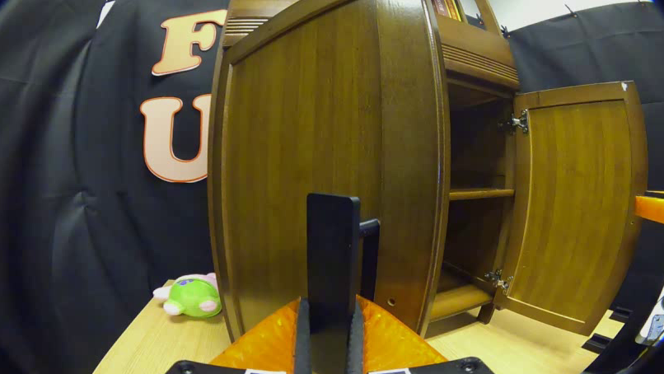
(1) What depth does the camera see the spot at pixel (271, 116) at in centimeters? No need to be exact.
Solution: 24 cm.
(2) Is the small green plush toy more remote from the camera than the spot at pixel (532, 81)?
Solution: No.
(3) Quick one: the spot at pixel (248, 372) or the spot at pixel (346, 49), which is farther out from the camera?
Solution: The spot at pixel (346, 49).
